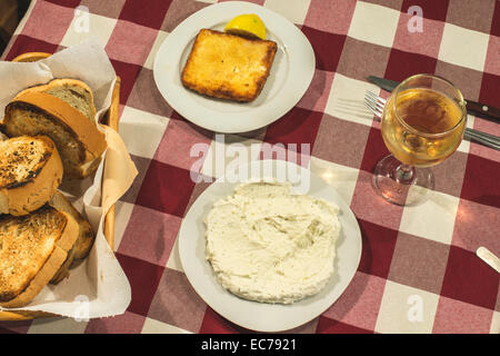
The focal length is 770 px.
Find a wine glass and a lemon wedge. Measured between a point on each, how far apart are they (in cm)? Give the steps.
Wine glass: at (418, 136), depth ≈ 73.3 cm
Lemon wedge: at (247, 26), depth ≈ 87.1 cm
Gap across the image ≈ 21.1 cm
Depth gap = 87.1 - 73.3 = 13.8 cm
Distance = √(gap across the image² + depth gap²) = √(21.1² + 13.8²) = 25.2 cm
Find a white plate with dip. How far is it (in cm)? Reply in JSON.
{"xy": [262, 309], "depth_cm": 75.5}
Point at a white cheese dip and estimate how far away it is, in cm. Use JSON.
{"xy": [272, 243], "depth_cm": 76.8}
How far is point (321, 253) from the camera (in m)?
0.766
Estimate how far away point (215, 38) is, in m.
0.876
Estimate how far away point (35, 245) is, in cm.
72.2
